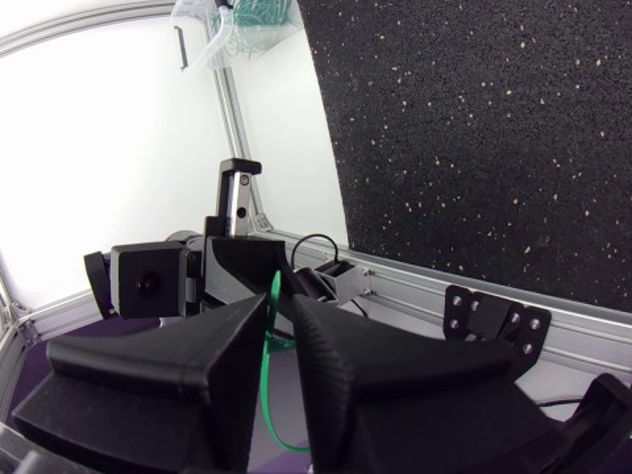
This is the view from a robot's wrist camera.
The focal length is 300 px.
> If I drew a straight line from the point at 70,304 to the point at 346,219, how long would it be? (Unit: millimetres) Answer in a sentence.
From the point at 70,304 to the point at 346,219 it is 678 mm.
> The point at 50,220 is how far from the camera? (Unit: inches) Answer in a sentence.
The distance between the lens and the point at 50,220 is 20.2 in.
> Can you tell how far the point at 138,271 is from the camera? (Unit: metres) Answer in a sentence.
In this image, the depth of the point at 138,271 is roughly 0.158 m.
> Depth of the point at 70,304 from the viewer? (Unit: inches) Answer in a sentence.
The point at 70,304 sits 21.0 in from the camera.
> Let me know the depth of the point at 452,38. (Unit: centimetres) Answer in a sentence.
The z-distance from the camera to the point at 452,38 is 26.9 cm.
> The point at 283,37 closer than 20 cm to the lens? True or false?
false
